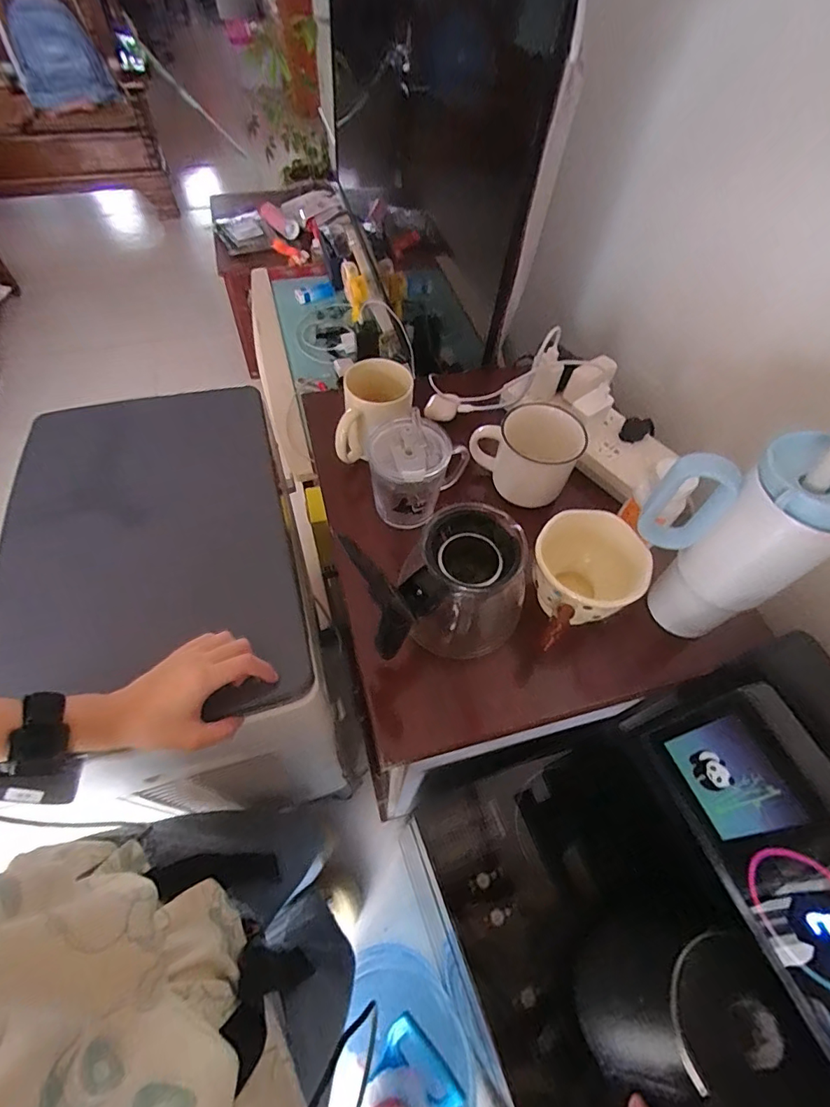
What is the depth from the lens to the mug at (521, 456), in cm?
57.0
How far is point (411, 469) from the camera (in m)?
0.48
